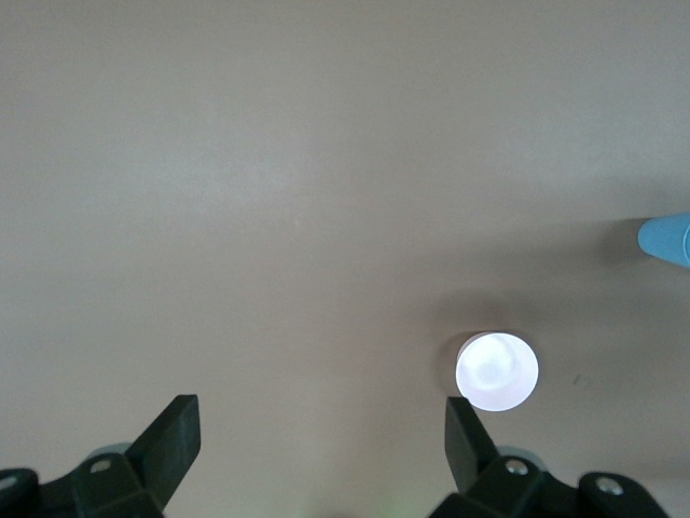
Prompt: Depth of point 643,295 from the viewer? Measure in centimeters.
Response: 61.9 cm

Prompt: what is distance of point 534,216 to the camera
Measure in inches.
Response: 23.9 in

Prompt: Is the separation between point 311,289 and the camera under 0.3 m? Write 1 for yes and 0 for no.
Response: 0

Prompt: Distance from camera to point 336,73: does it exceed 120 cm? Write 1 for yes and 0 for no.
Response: 0

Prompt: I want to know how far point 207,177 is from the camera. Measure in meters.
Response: 0.613 m

